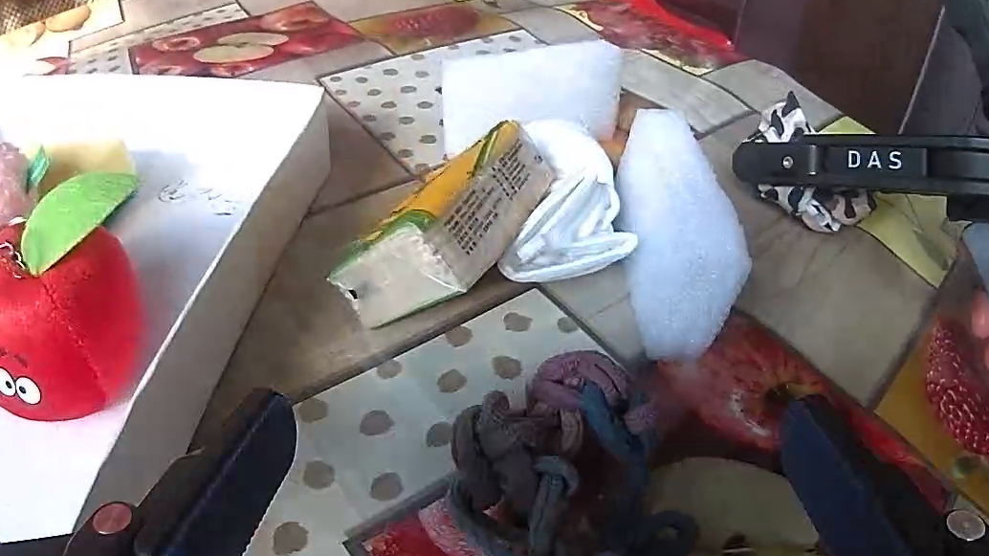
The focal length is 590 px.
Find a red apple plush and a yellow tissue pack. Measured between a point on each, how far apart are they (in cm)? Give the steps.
Red apple plush: pixel (52, 322), depth ≈ 12.1 cm
Yellow tissue pack: pixel (449, 226), depth ≈ 17.3 cm
Difference in the image plane ≈ 11.1 cm
Depth difference = 17.3 − 12.1 = 5.2 cm
Distance = √(difference in the image plane² + depth difference²) = √(11.1² + 5.2²) = 12.3 cm
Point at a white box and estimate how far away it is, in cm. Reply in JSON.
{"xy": [229, 188], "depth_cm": 24.0}
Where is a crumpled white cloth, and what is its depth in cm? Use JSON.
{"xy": [573, 216], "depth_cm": 21.1}
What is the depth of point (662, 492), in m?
0.160
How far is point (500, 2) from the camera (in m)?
0.471
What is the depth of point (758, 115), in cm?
35.6
